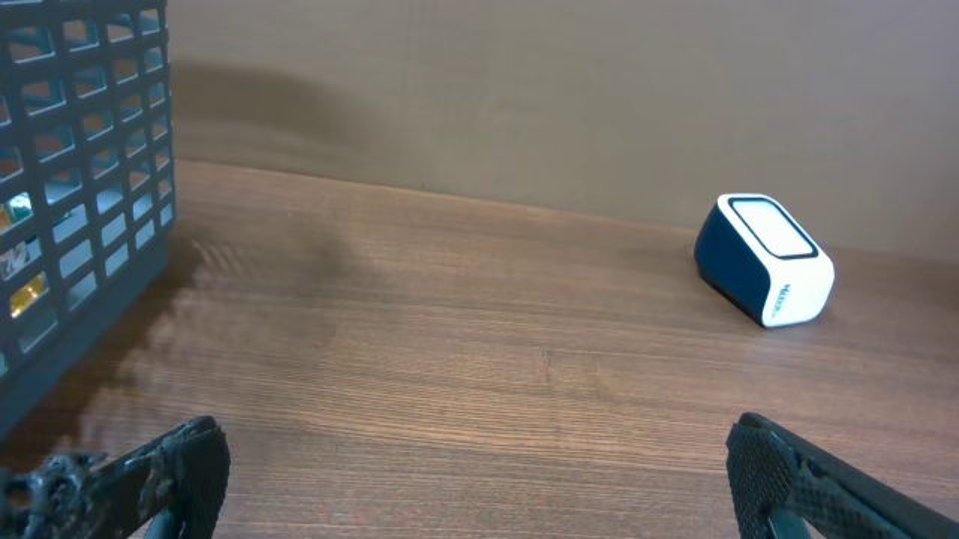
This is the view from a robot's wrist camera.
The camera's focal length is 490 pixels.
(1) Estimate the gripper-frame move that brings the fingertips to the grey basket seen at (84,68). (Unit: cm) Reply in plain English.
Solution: Roughly 20.8 centimeters to the left, 5.7 centimeters up and 20.3 centimeters forward.
